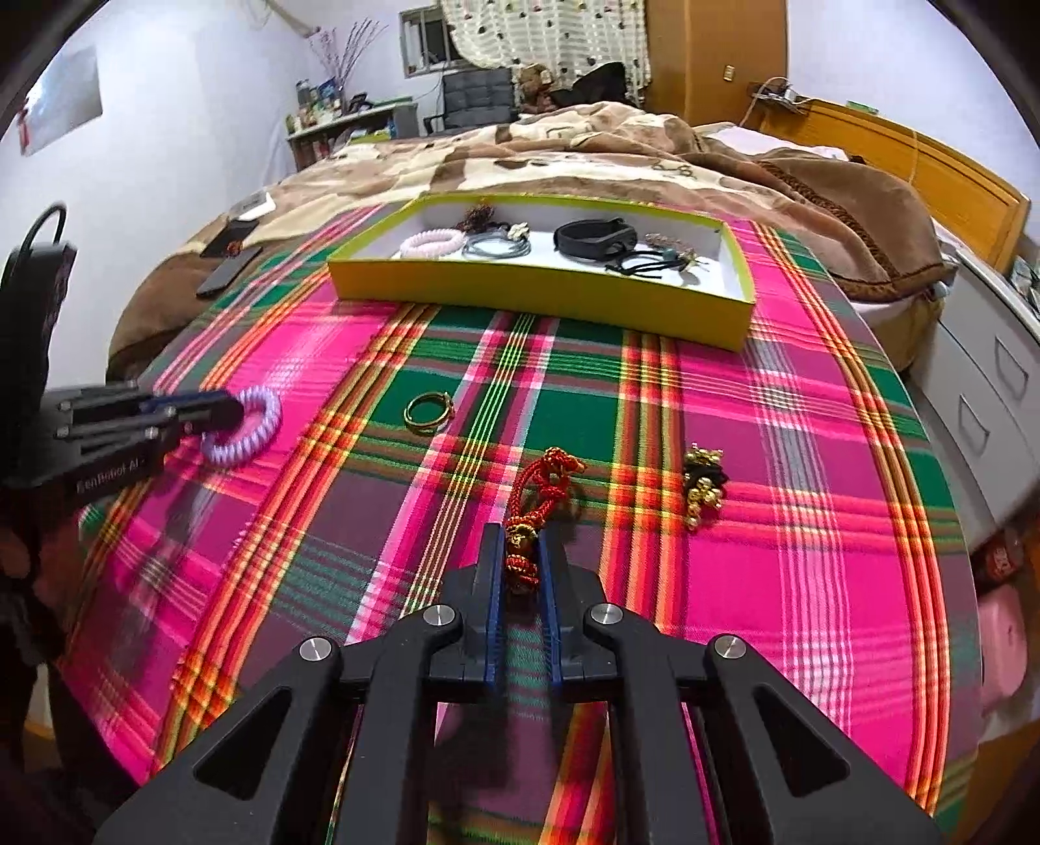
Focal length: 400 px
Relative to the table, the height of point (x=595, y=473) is 0.0 centimeters.
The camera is 12.8 centimeters above the table.
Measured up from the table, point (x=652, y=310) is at 1.5 centimeters.
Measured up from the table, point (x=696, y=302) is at 2.6 centimeters.
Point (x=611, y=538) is 0.0 centimeters above the table.
